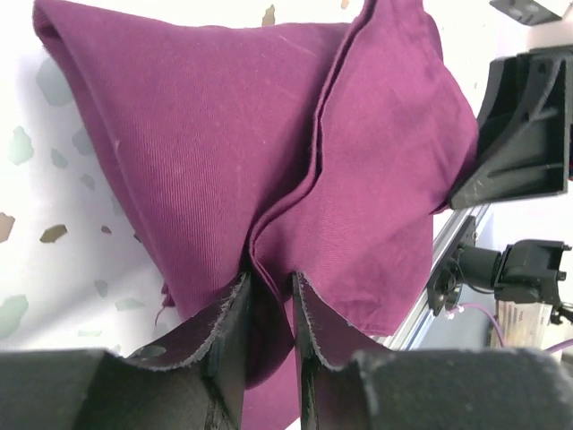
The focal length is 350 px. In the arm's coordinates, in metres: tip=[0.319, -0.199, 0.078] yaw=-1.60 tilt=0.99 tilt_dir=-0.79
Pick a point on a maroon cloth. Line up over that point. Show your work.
Maroon cloth: pixel (277, 150)
Spot straight below the gripper: (273, 275)
Offset right in the picture: about 0.013 m
Offset up in the picture: about 0.051 m
Picture right, in the arm's axes = (cos(yaw), sin(yaw)) = (cos(-1.60), sin(-1.60)) = (-0.029, -1.000)
Picture up, in the arm's axes = (-sin(yaw), cos(yaw)) = (1.000, -0.029)
Move = offset right * picture right + offset up * picture up = 0.013 * (-0.029, -1.000) + 0.051 * (1.000, -0.029) = (0.051, -0.014) m
Target = tip + move = (0.319, -0.199) + (0.051, -0.014) = (0.370, -0.213) m
Length of the move = sqrt(0.051^2 + (-0.014)^2) = 0.053 m
Lined up already (within 0.02 m)? 0.053 >= 0.02, so no
